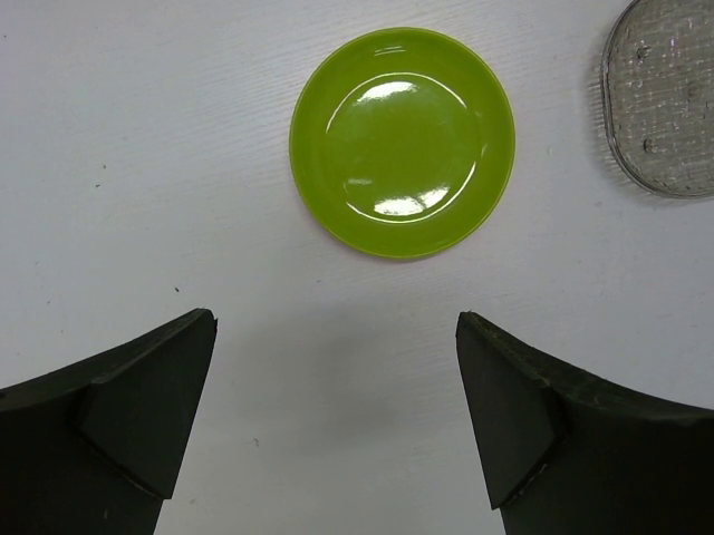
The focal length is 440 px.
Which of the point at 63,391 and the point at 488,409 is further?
the point at 488,409

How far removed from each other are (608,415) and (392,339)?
27.7 cm

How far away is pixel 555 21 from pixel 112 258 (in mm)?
361

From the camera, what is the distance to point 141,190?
0.32m

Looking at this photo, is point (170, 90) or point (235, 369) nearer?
point (170, 90)

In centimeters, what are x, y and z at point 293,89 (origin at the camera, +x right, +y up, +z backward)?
(-3.9, 12.9, -30.8)

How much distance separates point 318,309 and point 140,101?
198 mm

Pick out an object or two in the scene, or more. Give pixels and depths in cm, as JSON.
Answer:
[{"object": "yellow-green plate", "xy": [402, 140], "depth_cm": 30.7}]

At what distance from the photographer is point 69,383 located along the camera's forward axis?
8.3 centimetres

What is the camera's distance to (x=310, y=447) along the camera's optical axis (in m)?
0.35

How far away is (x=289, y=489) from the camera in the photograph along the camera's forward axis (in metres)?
0.36

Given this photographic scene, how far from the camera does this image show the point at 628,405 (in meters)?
0.07

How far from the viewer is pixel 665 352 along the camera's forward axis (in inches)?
13.14

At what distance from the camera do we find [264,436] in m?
0.35

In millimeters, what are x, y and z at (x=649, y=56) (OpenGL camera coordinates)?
(205, 147, -295)

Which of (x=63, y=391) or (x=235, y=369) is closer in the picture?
(x=63, y=391)

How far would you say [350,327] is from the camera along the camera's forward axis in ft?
1.10

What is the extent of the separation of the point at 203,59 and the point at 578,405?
12.70 inches
